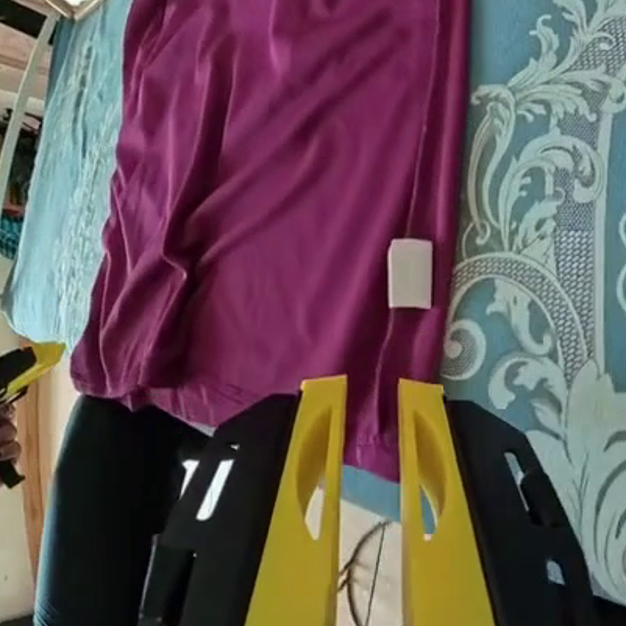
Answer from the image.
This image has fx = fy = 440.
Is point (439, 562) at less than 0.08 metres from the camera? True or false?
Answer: True
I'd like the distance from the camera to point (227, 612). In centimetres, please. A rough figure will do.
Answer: 6 centimetres
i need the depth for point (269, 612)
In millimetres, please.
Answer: 59 millimetres
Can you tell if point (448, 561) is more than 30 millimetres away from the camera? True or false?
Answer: True
